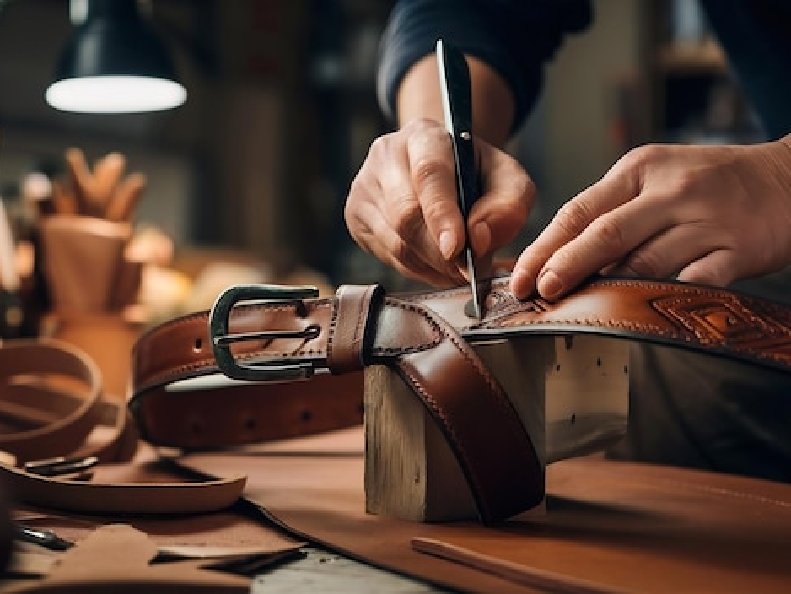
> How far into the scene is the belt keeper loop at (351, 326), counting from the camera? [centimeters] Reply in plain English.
The belt keeper loop at (351, 326) has a depth from the camera of 88.0 centimeters.
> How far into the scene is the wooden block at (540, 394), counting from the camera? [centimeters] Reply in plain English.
The wooden block at (540, 394) has a depth from the camera of 90.3 centimeters.
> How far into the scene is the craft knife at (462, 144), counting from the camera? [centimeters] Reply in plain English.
The craft knife at (462, 144) has a depth from the camera of 96.5 centimeters.
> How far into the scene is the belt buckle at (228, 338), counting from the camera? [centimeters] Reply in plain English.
The belt buckle at (228, 338) has a depth from the camera of 90.3 centimeters.
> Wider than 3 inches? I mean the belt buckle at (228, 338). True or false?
False
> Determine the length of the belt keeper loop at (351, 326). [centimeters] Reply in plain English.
At its longest, the belt keeper loop at (351, 326) measures roughly 4.4 centimeters.
